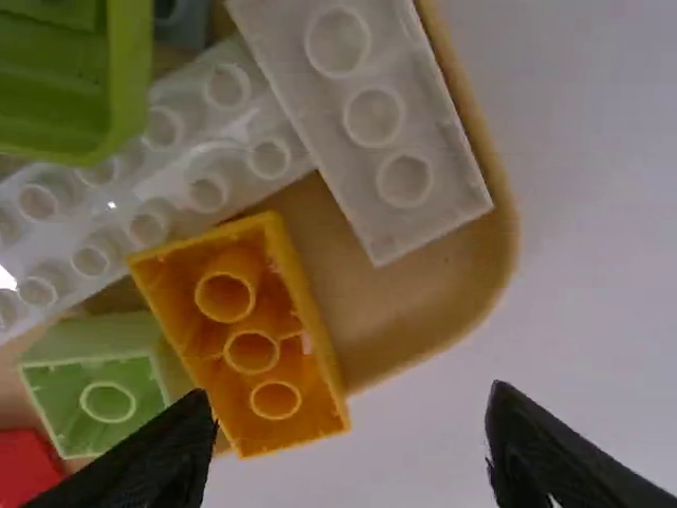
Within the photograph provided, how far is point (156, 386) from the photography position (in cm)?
10.3

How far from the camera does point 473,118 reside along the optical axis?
0.09 m

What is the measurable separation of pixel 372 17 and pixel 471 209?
4.7 centimetres

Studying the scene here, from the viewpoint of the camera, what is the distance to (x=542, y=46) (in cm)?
10.0

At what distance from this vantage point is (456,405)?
145mm

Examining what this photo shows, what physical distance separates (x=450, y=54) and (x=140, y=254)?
0.255 feet

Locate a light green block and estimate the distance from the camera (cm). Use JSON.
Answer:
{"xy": [101, 393], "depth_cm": 10.4}

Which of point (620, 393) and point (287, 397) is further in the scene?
point (620, 393)

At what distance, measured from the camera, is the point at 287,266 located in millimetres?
91

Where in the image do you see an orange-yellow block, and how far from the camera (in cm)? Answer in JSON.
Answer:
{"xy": [252, 337], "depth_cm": 10.3}

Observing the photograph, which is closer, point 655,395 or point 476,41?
point 476,41

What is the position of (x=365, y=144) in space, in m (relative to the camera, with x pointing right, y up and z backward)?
(0.004, 0.025, -0.091)

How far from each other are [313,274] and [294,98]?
0.156 ft

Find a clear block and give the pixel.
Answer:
(370,121)

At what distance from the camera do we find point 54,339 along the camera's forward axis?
0.10 meters

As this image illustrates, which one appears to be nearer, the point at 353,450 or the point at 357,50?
the point at 357,50

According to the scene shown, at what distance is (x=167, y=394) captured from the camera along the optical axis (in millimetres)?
100

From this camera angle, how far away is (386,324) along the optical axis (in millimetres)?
124

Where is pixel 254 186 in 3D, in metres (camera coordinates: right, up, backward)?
(-0.022, 0.016, -0.095)

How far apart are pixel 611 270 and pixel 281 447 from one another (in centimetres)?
11.2
